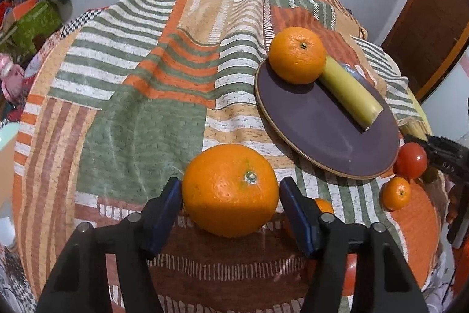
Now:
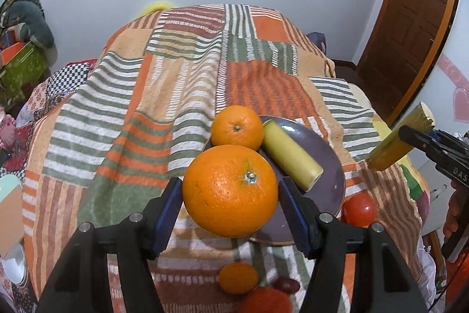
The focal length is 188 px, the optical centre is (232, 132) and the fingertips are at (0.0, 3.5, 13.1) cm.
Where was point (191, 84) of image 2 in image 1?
[236, 15]
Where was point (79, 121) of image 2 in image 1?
[105, 38]
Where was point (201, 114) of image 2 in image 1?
[252, 37]
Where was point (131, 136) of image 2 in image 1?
[169, 49]
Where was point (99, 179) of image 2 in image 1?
[124, 90]
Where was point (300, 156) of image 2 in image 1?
[361, 91]
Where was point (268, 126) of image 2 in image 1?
[326, 58]
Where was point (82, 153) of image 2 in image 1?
[102, 70]
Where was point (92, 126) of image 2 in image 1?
[119, 44]
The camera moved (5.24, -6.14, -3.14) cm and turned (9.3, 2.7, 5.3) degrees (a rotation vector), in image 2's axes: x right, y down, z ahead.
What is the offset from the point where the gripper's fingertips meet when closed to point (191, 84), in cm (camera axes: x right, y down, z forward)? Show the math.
Match in image 1: (236, 15)
Lens distortion: too large to triangulate
Depth ≈ 32.7 cm
Right of the camera ≈ -7.4 cm
Down from the camera ≈ -8.6 cm
Offset = (right, down, depth) - fingertips = (-7.4, -8.6, 32.7) - (0.0, 3.5, 13.1) = (-7.4, -12.1, 19.6) cm
Is that point where the fingertips would close? no
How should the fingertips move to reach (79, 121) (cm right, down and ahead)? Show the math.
Match in image 1: (105, 38)
Lens distortion: too large to triangulate
Depth ≈ 22.6 cm
Right of the camera ≈ -24.3 cm
Down from the camera ≈ -1.7 cm
Offset = (right, down, depth) - fingertips = (-24.3, -1.7, 22.6) - (0.0, 3.5, 13.1) = (-24.3, -5.2, 9.5) cm
Is that point where the fingertips would close? no
